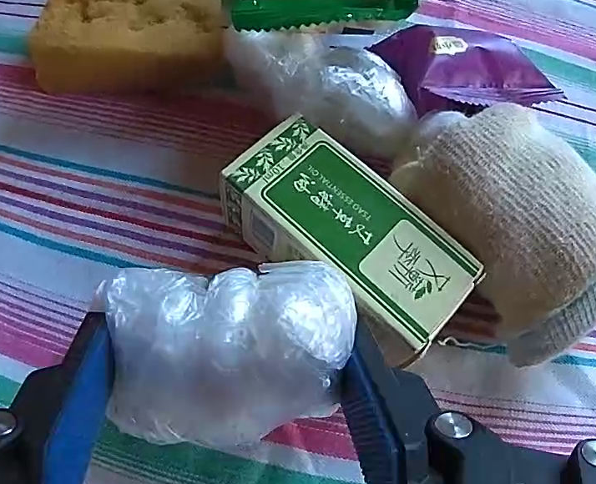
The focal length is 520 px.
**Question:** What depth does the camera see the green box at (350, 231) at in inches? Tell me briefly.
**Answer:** 5.2 inches or so.

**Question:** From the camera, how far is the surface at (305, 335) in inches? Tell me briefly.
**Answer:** Depth: 4.0 inches.

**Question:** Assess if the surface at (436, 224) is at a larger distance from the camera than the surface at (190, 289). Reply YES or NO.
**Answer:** YES

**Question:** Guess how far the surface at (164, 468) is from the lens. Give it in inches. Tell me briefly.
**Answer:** The camera is 5.2 inches from the surface at (164, 468).

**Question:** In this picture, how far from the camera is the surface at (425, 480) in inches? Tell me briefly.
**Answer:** The camera is 2.8 inches from the surface at (425, 480).

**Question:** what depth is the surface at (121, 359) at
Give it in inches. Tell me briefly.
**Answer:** Roughly 4.1 inches.

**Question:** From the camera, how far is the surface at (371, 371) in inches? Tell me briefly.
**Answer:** Around 3.8 inches.

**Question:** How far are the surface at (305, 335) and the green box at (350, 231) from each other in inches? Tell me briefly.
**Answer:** My estimate is 1.5 inches.

